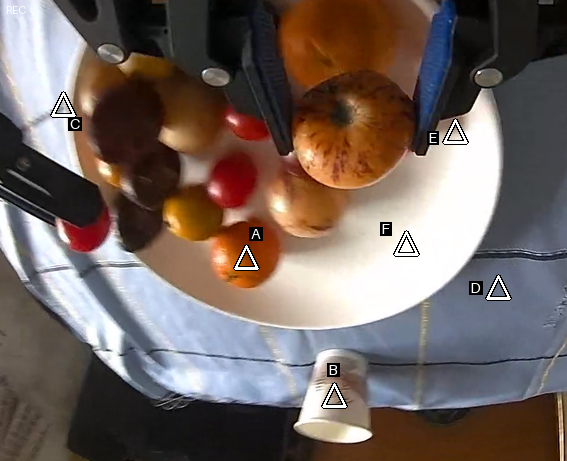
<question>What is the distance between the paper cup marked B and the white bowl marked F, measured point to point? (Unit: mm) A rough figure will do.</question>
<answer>approximately 177 mm</answer>
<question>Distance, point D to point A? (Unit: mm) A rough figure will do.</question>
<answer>approximately 191 mm</answer>
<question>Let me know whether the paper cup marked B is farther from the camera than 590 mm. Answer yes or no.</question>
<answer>no</answer>
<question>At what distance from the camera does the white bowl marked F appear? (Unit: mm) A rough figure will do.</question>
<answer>approximately 212 mm</answer>
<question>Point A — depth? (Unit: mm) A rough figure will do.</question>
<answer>approximately 222 mm</answer>
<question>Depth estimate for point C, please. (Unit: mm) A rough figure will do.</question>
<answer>approximately 226 mm</answer>
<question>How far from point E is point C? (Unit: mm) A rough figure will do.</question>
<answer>approximately 269 mm</answer>
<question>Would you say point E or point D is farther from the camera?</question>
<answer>point D</answer>
